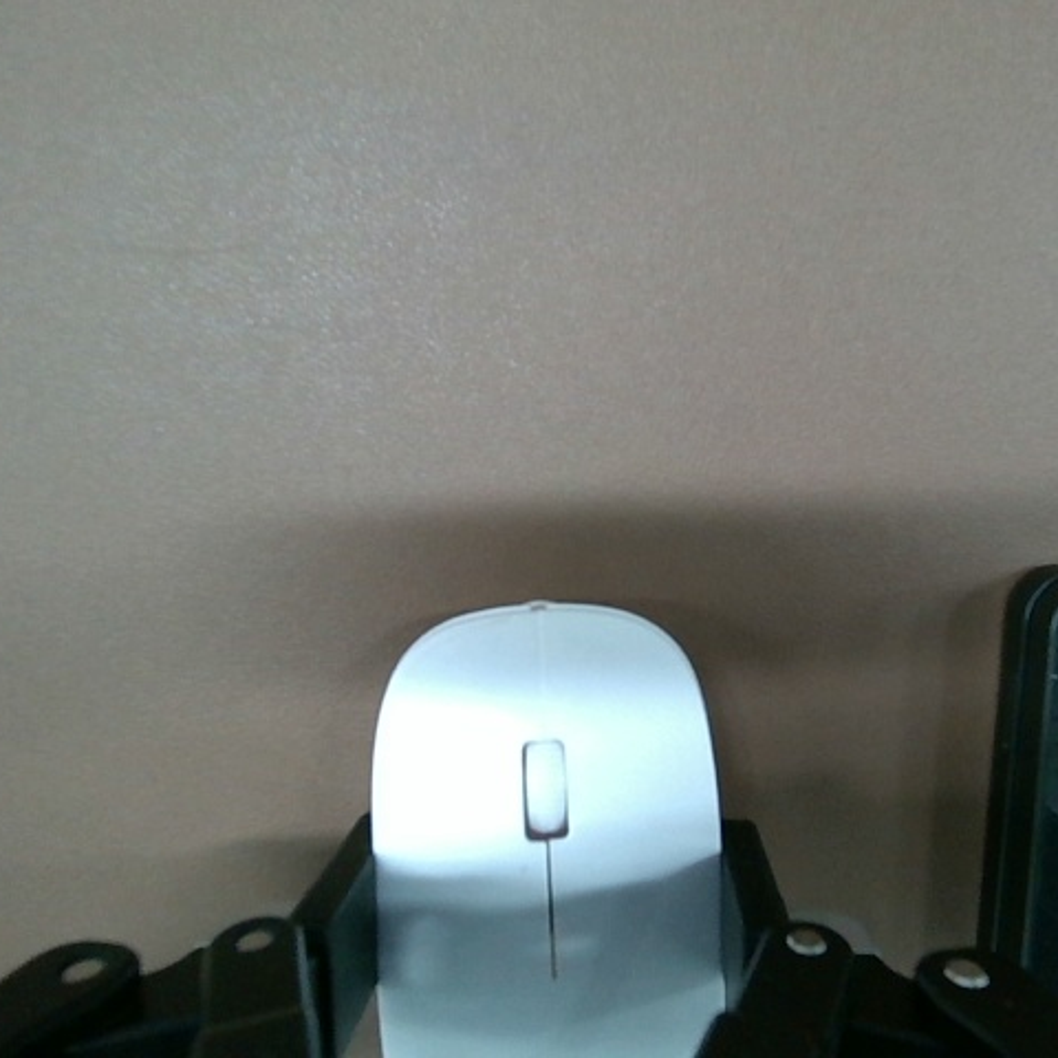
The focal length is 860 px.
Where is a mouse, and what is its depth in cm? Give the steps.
Position in the image: (545, 783)
Opposite edges: (374, 834), (720, 825)
Apparent size = sqrt((720 - 374)**2 + (834 - 825)**2) = 346 px
Real size ~ 5.5 cm
Depth = focal length * real size / apparent size = 860 * 5.5 / 346 = 13.7 cm
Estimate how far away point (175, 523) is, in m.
0.15
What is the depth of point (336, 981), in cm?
12.3
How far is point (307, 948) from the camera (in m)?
0.12
